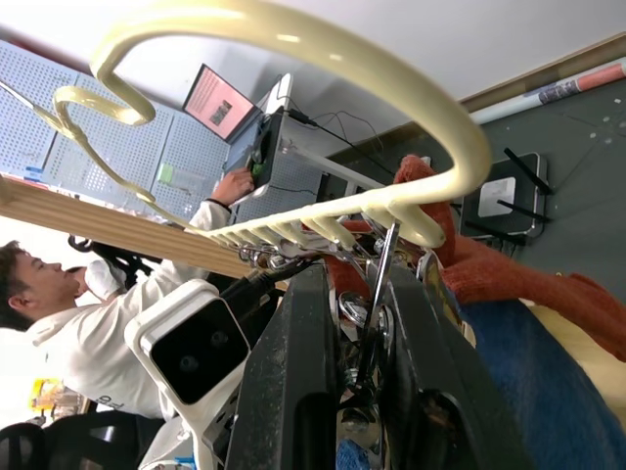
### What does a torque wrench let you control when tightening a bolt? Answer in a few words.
How much twisting force is applied

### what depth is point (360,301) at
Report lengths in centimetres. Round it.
9 cm

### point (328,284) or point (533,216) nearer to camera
Point (328,284)

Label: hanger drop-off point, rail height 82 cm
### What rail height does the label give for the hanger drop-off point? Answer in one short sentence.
The label gives a rail height of 82 cm.

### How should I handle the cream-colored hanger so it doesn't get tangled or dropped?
Grip it firmly by its frame and move it slowly so that it doesn't catch on anything nearby.

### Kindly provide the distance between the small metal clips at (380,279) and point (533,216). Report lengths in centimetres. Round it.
107 cm

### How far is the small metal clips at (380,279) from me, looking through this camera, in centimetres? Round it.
8 cm

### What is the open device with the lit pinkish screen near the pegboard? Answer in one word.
Laptop

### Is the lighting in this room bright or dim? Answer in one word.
Bright

